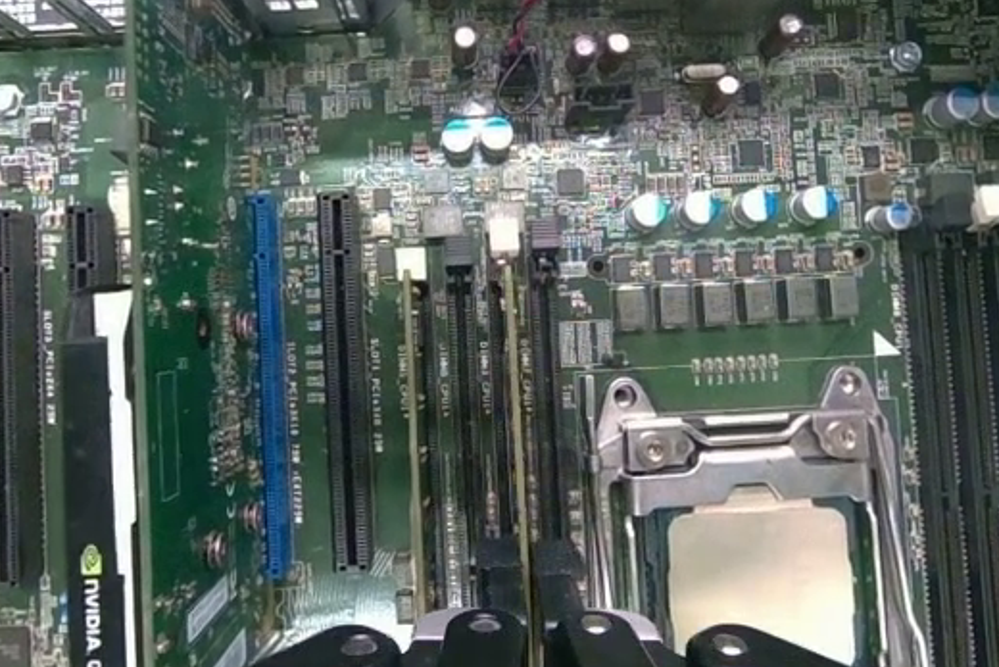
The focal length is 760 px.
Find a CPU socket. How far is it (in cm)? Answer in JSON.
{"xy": [757, 546], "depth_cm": 17.9}
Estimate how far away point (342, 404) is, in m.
0.18
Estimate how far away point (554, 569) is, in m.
0.14
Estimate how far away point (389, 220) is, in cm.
18.8
